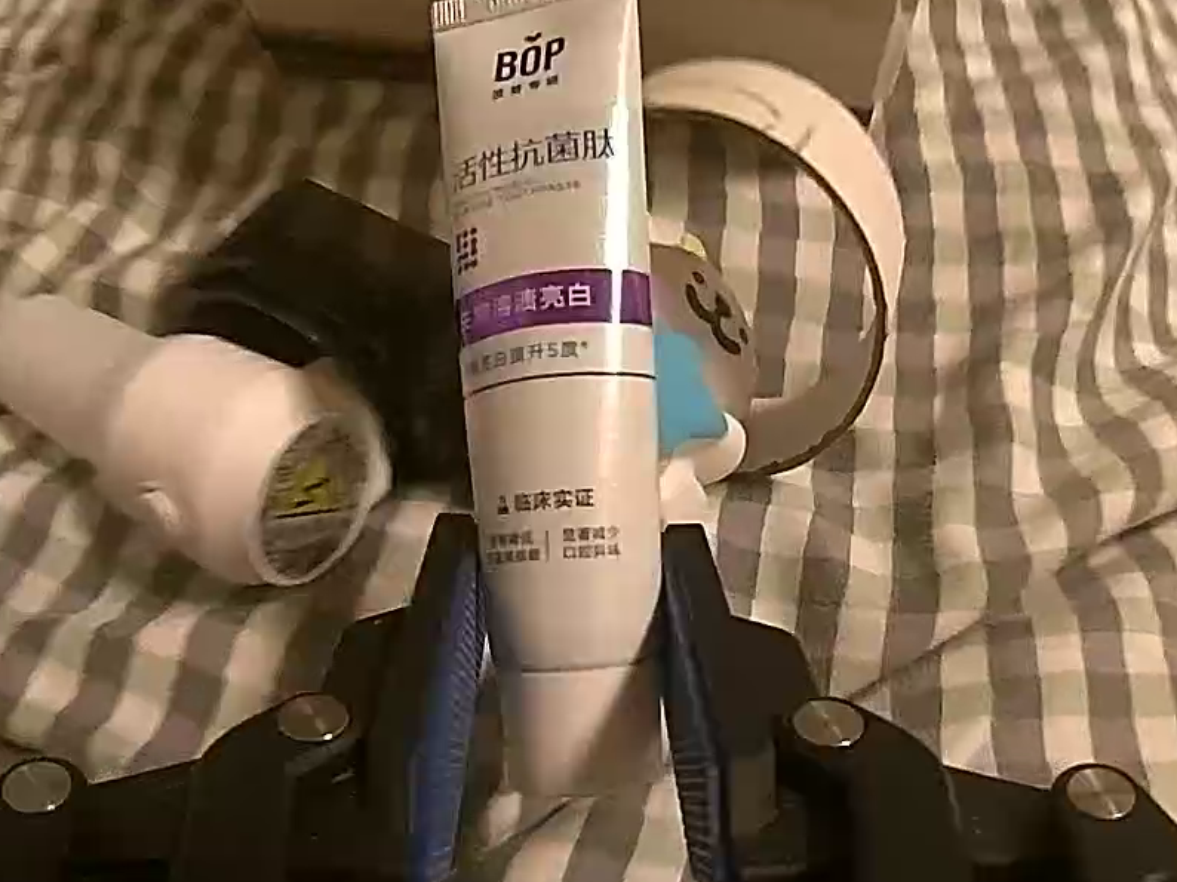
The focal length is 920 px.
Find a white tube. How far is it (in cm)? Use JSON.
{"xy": [540, 67], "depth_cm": 10.8}
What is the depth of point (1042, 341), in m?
0.195
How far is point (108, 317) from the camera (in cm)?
19.7
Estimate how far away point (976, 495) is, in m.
0.174
